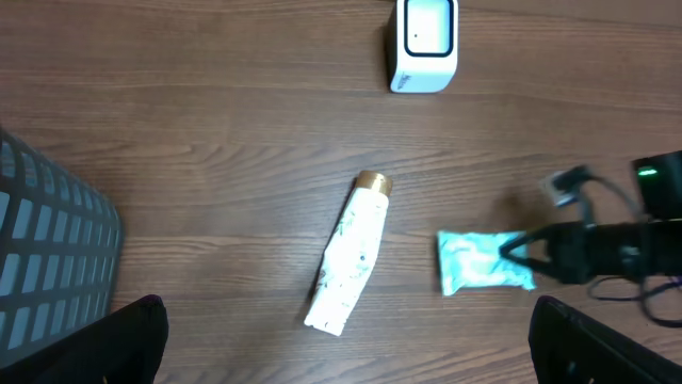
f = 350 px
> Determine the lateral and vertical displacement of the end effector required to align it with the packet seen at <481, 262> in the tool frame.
It's 18.1 centimeters to the right and 20.9 centimeters down in the gripper's frame.
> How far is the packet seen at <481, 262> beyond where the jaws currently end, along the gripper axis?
Approx. 29.5 centimeters.
